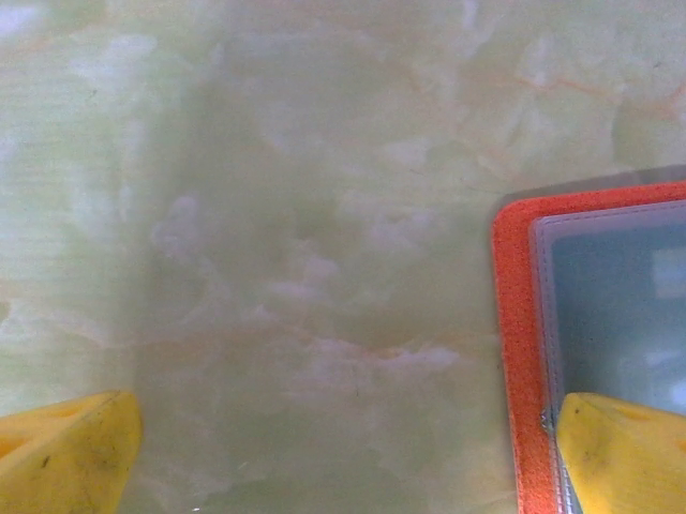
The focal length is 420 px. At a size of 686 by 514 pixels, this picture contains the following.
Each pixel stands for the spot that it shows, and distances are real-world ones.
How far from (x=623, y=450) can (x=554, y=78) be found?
3.21 inches

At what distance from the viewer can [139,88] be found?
0.312 ft

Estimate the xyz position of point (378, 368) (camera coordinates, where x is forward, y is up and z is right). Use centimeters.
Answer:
(9.9, -2.6, 0.8)

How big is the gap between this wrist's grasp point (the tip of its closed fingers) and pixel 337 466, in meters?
0.020

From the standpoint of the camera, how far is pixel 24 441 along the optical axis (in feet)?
0.224

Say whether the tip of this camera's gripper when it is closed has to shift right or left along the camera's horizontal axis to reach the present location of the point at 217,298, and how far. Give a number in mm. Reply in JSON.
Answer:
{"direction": "left", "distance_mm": 30}

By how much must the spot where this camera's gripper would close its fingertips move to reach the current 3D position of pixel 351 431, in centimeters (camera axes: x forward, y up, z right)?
(0.3, -1.1, 0.1)

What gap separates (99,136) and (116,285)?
3.4cm

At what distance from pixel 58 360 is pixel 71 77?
0.210ft

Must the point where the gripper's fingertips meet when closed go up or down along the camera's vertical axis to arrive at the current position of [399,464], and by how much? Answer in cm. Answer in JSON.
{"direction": "down", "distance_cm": 1.9}

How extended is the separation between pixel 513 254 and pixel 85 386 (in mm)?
103

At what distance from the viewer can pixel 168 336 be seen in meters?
0.096

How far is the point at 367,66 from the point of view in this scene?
0.098m

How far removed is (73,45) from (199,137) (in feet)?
0.114

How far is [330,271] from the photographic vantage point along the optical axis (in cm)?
9.8

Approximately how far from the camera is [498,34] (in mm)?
99

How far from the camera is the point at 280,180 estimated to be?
0.097m

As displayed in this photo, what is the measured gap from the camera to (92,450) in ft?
0.255

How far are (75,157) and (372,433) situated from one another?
9.3 cm

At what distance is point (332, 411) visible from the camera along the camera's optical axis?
9.8 cm

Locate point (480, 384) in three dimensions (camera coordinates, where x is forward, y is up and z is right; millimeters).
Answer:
(100, -31, 33)

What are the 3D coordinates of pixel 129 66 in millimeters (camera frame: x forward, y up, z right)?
(95, 43, -49)
